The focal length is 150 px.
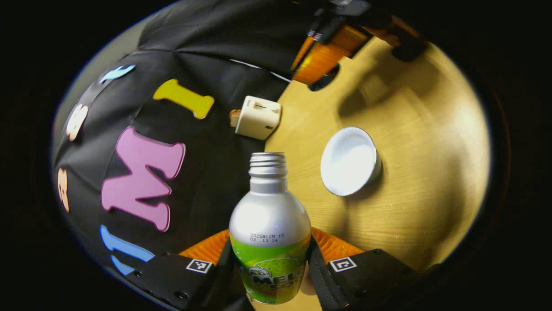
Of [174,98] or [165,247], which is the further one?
[174,98]

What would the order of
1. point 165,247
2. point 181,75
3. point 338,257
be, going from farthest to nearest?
point 181,75, point 165,247, point 338,257

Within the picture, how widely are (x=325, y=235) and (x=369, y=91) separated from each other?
19.9 cm

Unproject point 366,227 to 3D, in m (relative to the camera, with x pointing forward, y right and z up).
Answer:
(0.112, 0.095, -0.083)

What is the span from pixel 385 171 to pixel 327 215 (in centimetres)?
10.3

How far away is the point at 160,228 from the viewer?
285 millimetres

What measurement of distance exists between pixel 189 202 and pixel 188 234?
11.8cm

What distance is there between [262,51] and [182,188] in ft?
2.426

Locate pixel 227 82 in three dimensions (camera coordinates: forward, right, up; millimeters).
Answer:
(554, -214, 375)

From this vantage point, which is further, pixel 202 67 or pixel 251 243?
pixel 202 67

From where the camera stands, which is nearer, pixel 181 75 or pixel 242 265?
pixel 242 265

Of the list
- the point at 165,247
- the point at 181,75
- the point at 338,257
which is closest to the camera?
the point at 338,257

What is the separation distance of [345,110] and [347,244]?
0.202m

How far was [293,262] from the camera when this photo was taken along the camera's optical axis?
7.2 cm

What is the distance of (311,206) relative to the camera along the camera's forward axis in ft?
0.718

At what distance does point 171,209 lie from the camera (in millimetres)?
334

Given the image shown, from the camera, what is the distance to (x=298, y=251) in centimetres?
7.5

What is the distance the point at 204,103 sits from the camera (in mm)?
541

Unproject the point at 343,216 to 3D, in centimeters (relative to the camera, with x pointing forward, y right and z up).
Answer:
(15.0, 8.3, -8.3)

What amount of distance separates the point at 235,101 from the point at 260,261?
645 millimetres

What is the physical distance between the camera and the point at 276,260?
0.225 feet

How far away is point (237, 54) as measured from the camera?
509mm

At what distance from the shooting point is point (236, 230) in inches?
3.11
